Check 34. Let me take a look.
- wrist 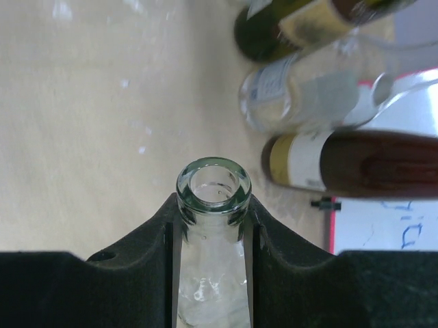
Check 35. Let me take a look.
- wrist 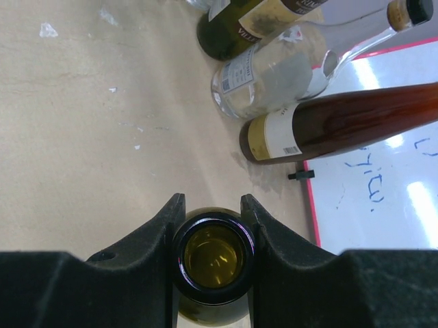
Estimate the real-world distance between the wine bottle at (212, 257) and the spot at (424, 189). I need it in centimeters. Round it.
46 cm.
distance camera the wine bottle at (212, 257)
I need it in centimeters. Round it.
10 cm.
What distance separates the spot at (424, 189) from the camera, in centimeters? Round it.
44 cm.
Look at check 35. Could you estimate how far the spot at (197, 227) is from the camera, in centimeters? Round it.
10 cm.
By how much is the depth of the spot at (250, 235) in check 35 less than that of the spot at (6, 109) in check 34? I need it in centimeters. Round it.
17 cm.
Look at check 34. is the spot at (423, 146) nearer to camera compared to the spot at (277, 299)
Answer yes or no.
No.
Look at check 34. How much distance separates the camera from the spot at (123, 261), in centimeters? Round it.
7 cm.
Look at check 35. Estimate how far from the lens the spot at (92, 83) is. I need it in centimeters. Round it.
33 cm.
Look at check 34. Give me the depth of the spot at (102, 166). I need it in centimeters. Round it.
30 cm.
